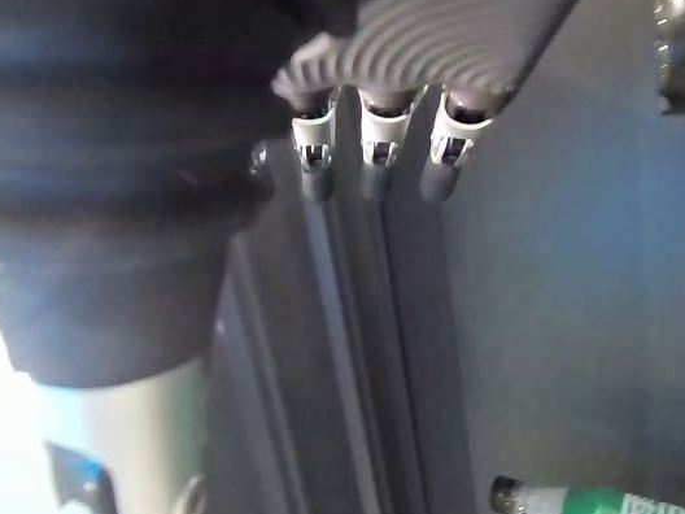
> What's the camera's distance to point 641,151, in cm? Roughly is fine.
28cm
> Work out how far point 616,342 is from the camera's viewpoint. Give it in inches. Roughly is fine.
12in
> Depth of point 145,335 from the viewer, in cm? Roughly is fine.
6cm
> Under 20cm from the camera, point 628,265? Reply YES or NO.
NO
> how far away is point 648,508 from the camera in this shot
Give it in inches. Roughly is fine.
9in
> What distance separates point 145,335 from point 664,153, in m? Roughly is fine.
0.33m
